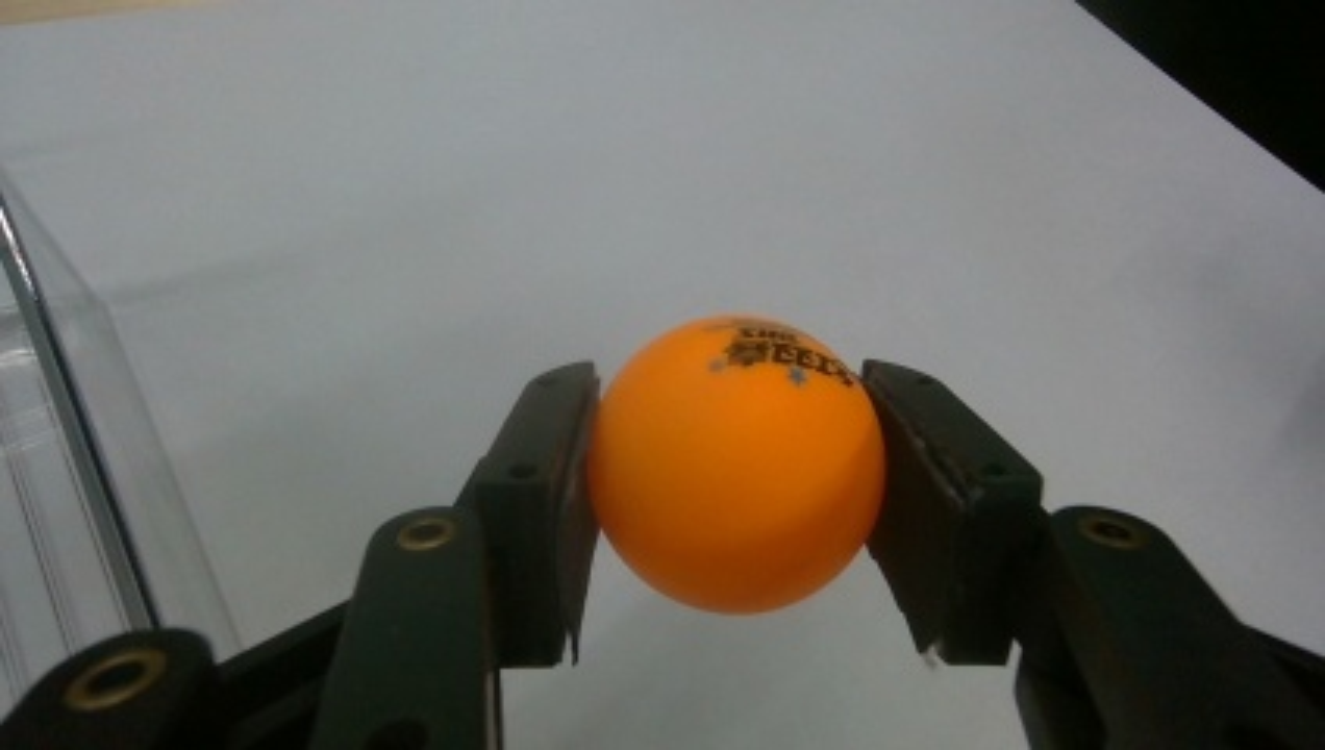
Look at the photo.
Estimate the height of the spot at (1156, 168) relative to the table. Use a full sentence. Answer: Relative to the table, the height of the spot at (1156, 168) is 0.0 cm.
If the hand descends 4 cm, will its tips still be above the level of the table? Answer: Yes
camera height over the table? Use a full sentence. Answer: The lens's height over the table is 18.8 cm.
